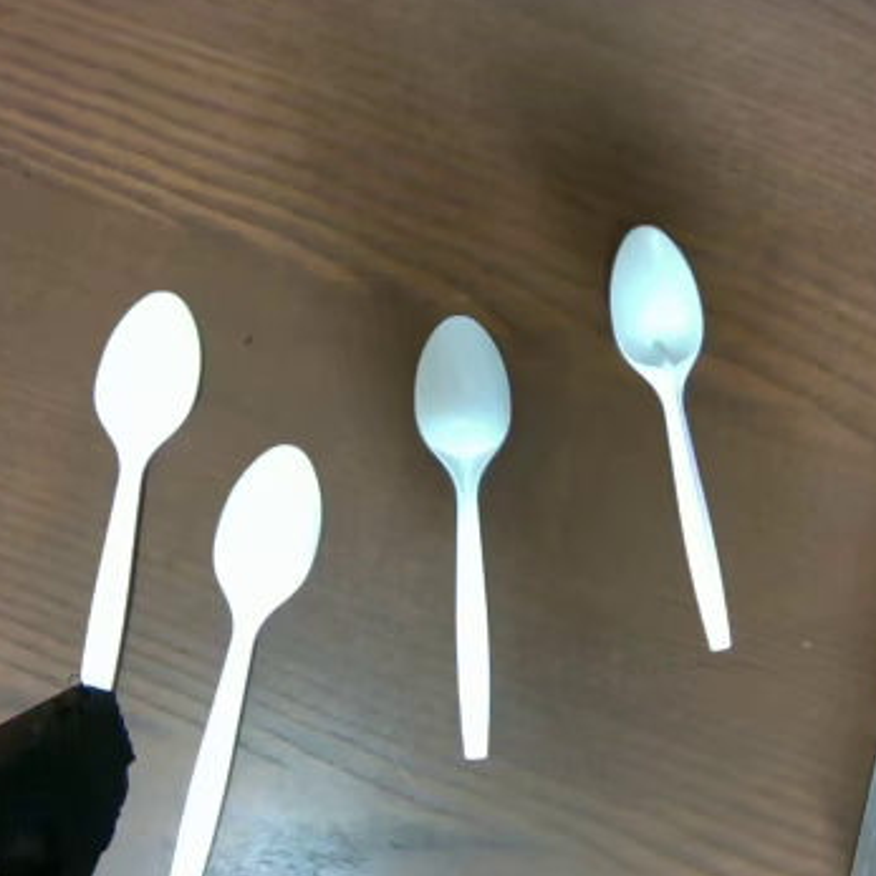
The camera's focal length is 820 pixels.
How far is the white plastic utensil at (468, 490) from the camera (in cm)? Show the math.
Real span ≈ 16.6 cm
Edges: (456, 316), (487, 749)
Span in the image = sqrt((487 - 456)^2 + (749 - 316)^2) = 434 px
Depth = focal length * real span / span in the image = 820 * 16.6 / 434 = 31.4 cm
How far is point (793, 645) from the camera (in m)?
0.32
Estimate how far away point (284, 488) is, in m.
0.31
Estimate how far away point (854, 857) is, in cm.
31.0
